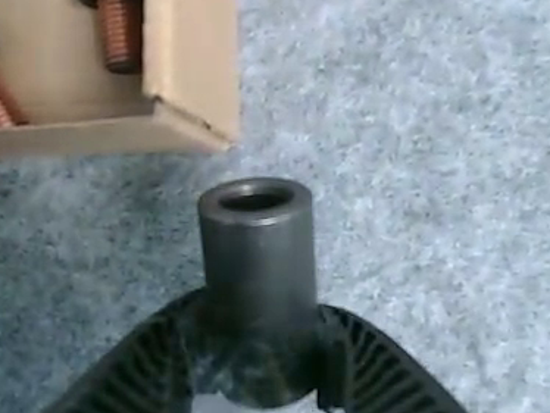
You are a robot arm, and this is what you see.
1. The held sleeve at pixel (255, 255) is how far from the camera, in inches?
Around 4.0 inches
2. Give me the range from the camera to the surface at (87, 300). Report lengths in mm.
Around 164 millimeters
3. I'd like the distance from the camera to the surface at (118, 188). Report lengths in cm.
Around 16.4 centimeters
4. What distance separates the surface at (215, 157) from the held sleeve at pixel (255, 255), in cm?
Around 6.4 centimeters
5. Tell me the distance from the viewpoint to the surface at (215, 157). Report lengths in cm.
Around 16.1 centimeters
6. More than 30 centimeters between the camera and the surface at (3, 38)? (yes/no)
No
